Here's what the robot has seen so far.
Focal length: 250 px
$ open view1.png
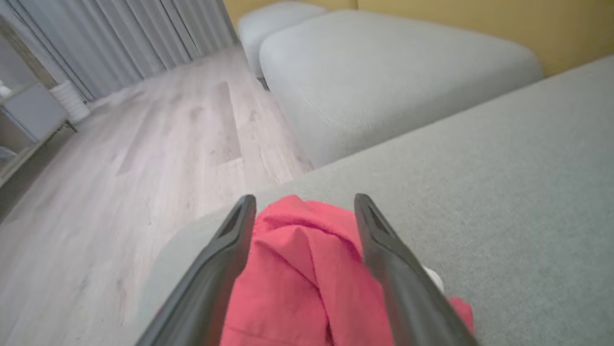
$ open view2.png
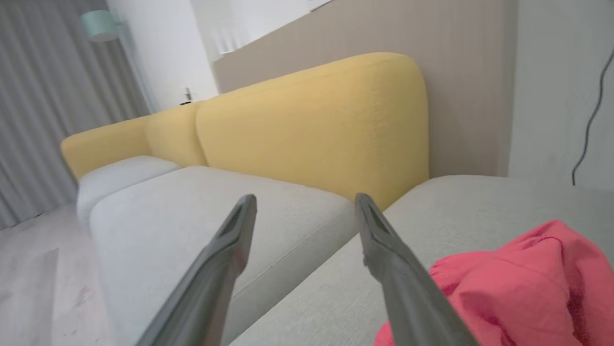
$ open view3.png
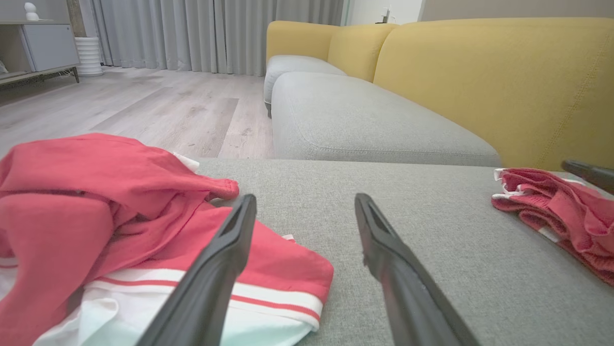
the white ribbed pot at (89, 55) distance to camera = 7.8 ft
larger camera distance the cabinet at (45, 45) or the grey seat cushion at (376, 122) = the cabinet
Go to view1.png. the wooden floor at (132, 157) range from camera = 4.9 ft
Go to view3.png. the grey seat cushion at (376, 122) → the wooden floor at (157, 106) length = 5.6 ft
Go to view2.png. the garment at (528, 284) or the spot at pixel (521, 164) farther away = the spot at pixel (521, 164)
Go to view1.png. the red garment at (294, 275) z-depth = 0.4 ft
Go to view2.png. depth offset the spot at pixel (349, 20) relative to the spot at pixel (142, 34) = -4.5 ft
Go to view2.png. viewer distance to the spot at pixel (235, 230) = 0.3 ft
